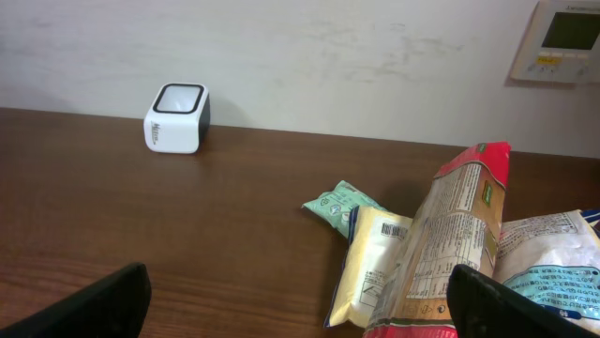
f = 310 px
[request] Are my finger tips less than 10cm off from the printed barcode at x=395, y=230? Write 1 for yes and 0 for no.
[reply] 0
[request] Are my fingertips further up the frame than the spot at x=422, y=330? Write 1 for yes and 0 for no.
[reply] 1
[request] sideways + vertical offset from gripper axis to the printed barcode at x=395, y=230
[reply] right by 9.6cm, down by 11.1cm
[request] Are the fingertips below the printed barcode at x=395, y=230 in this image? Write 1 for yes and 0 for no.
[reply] 1
